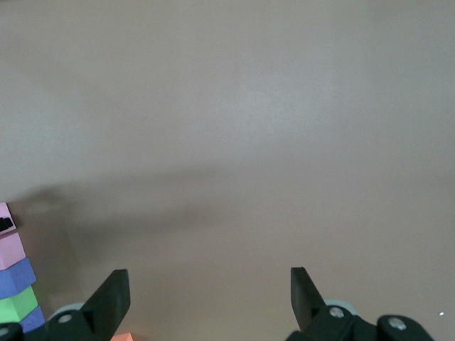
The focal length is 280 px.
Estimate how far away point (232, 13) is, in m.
0.563
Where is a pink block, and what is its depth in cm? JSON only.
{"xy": [10, 251], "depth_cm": 58.2}
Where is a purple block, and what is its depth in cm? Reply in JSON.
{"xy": [15, 278], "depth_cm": 57.9}
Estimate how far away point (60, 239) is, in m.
0.629
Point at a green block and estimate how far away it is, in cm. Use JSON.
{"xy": [18, 302], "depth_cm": 58.8}
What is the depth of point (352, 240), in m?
0.632
